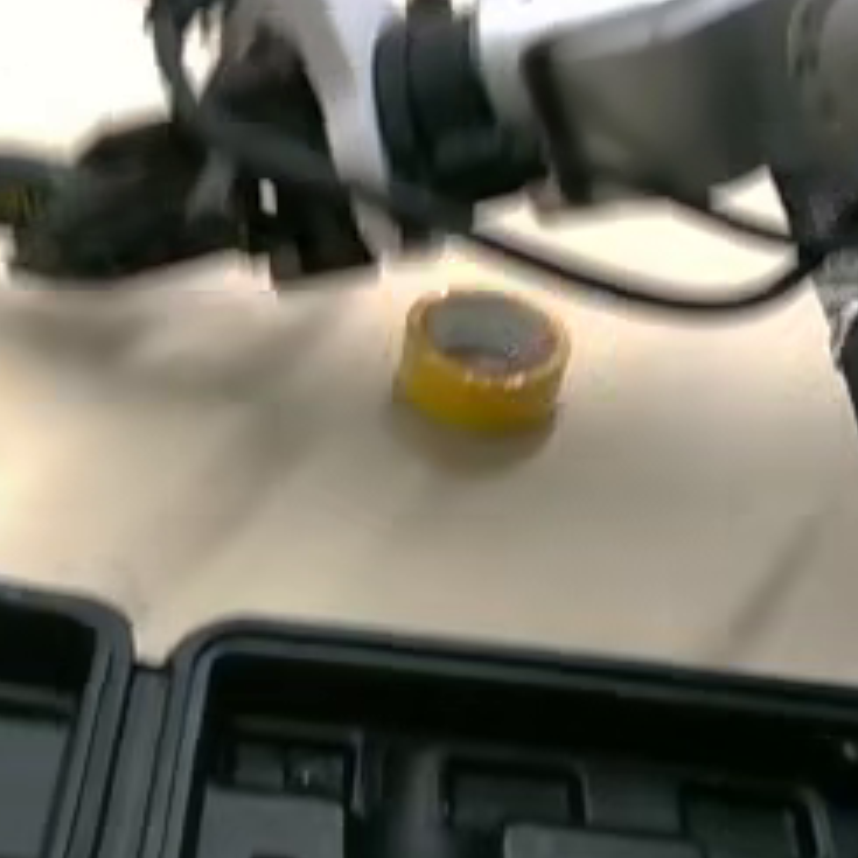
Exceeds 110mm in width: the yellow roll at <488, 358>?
No
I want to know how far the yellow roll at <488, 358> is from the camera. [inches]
The camera is 15.1in from the yellow roll at <488, 358>.
